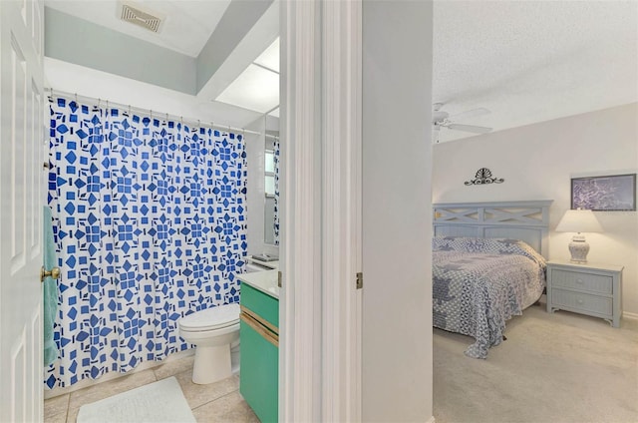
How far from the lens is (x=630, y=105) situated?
314 centimetres

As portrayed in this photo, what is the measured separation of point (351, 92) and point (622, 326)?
3.88 m

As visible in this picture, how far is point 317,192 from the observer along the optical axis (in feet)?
3.36

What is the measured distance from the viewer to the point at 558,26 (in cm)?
194

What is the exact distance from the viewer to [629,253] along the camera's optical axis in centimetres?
314

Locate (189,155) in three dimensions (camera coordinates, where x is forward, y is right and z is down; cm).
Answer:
(246, -110, -48)

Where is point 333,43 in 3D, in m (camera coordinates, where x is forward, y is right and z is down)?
(1.00, 0.05, -0.58)

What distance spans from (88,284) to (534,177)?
493 centimetres

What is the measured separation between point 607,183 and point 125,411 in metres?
4.91

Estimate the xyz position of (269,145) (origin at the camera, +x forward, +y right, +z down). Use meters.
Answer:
(2.62, -0.45, -0.60)

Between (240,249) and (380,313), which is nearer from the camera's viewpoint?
(380,313)

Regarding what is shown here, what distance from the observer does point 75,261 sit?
1.97m

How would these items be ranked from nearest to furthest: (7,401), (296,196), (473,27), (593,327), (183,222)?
(7,401) → (296,196) → (473,27) → (183,222) → (593,327)

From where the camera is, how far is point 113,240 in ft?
6.94

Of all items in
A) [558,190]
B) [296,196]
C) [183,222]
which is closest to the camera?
[296,196]

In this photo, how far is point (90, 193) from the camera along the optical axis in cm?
203

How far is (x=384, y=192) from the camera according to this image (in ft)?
3.86

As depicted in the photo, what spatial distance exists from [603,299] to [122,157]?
15.4 feet

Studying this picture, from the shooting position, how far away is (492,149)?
13.9ft

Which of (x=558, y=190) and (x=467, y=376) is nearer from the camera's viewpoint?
(x=467, y=376)

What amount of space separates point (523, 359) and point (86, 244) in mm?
3372

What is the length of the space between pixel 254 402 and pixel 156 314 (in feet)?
3.90

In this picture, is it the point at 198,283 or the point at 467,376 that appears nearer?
the point at 467,376
